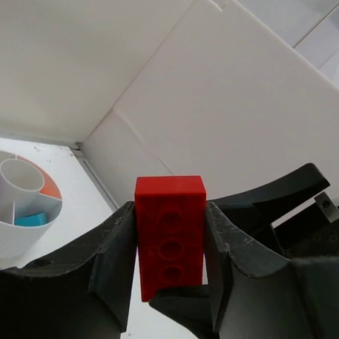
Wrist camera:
(1) Are my fingertips within 29 millimetres of the brick near column 170, row 234?
Solution: yep
